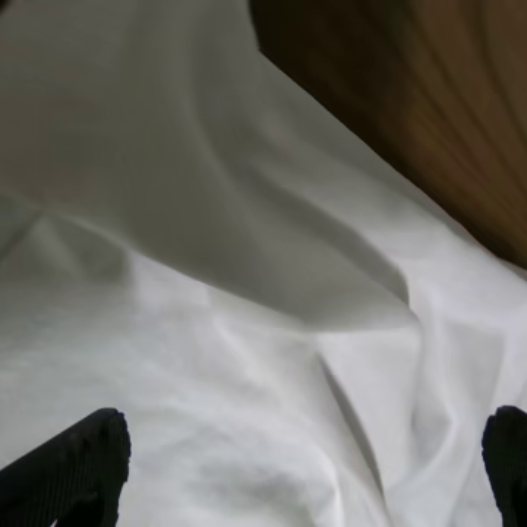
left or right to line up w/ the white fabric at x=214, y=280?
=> left
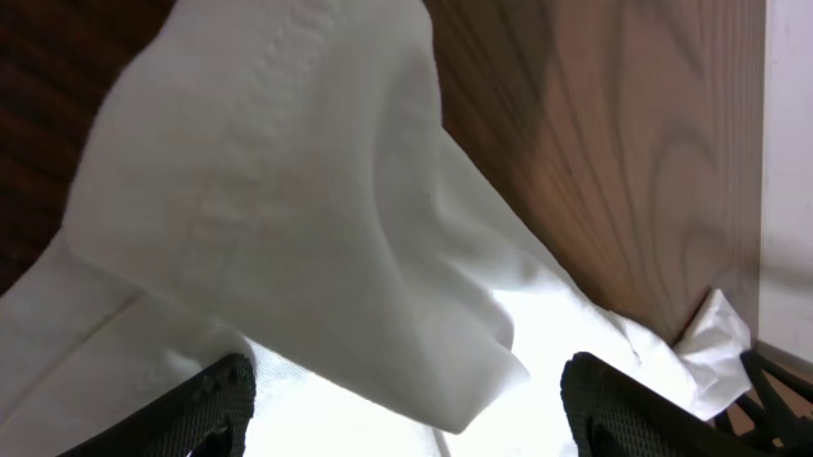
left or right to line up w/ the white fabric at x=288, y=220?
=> left
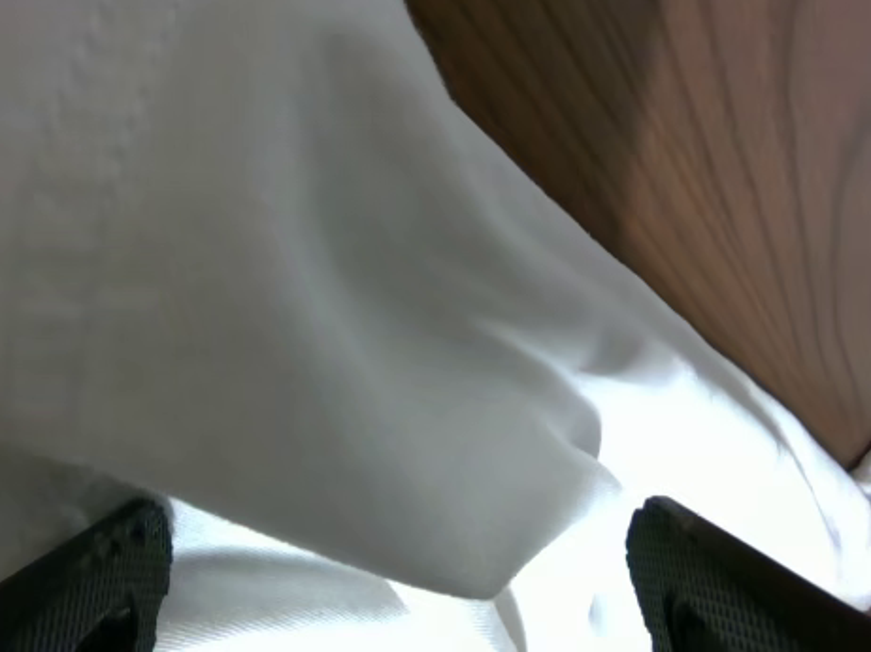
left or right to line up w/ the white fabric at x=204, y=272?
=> left
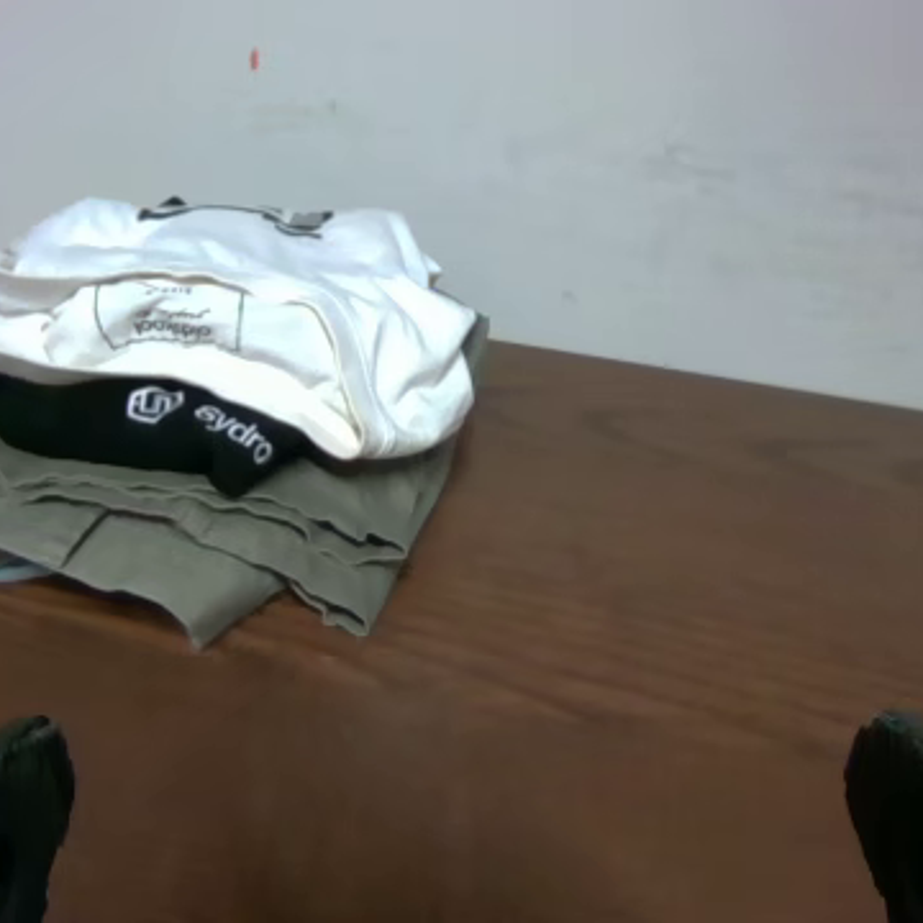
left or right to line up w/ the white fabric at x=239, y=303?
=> left
